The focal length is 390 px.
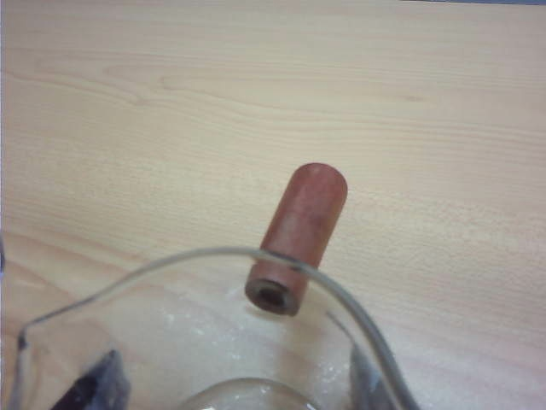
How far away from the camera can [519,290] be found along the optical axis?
13.5cm

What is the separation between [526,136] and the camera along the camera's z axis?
20.1 cm

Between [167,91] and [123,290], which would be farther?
[167,91]

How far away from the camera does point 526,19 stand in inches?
12.81

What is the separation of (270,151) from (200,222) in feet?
0.189

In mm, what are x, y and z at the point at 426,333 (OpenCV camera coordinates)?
(48, 41, 125)

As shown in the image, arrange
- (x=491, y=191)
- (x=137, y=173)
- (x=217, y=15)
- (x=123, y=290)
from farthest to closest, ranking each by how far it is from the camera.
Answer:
(x=217, y=15)
(x=137, y=173)
(x=491, y=191)
(x=123, y=290)

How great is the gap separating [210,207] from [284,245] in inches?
3.28

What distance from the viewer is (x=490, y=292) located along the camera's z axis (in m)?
0.134

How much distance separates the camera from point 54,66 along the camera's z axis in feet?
0.971

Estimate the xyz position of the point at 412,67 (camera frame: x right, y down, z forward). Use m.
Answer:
(0.092, -0.092, 0.265)

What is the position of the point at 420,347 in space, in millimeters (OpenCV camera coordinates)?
(44, 45, 121)

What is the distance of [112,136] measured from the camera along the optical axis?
0.219 m

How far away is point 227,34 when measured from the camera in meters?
0.328

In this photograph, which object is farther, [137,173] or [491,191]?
[137,173]

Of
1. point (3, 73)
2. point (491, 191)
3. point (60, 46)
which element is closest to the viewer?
point (491, 191)

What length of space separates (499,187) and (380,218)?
2.28 inches

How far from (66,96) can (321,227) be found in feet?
0.757

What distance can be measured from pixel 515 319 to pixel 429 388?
0.040 meters

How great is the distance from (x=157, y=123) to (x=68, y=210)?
0.076 metres

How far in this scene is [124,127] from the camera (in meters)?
0.225

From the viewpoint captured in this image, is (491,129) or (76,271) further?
(491,129)

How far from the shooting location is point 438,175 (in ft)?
0.595
